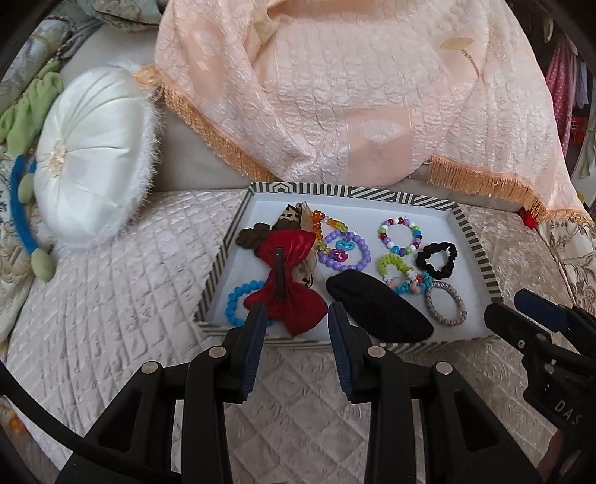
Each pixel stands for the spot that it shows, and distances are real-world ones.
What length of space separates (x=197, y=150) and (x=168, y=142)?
66 mm

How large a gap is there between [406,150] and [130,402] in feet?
1.266

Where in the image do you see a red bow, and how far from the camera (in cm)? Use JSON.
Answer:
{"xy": [294, 297], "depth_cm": 21.4}

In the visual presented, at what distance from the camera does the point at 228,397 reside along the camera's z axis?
0.211 feet

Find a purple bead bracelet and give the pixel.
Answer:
(342, 255)

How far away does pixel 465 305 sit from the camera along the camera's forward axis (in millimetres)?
218

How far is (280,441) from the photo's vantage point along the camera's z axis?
0.467ft

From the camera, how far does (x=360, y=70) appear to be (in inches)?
10.24

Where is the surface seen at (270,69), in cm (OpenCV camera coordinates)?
(-4.3, -28.5, 27.7)

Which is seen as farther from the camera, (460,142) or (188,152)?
(188,152)

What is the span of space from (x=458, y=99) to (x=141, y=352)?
54.6 cm

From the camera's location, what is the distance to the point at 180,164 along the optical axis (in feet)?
1.329

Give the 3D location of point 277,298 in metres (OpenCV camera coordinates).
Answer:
(-0.020, 0.045, 0.213)

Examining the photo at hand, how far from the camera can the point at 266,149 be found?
322 millimetres

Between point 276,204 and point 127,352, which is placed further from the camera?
point 276,204

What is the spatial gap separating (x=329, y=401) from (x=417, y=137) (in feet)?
1.162

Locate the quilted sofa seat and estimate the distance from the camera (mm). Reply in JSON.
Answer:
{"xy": [111, 282], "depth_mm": 253}

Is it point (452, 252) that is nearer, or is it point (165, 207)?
point (452, 252)

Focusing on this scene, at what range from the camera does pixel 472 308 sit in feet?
0.703

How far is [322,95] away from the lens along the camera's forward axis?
0.941 feet

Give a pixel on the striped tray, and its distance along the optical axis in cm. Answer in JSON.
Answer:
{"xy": [479, 261], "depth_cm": 23.6}
